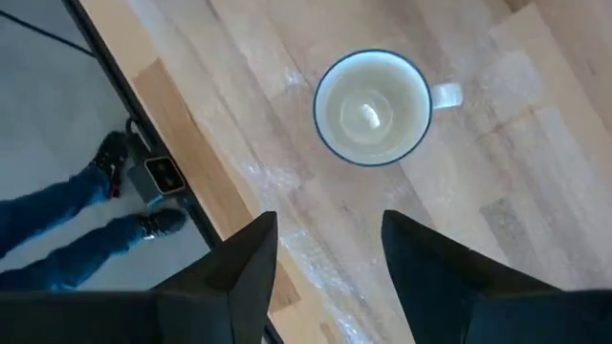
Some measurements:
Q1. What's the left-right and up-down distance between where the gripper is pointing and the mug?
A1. 6 cm right, then 1 cm up.

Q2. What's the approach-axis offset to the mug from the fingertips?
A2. 23 cm.

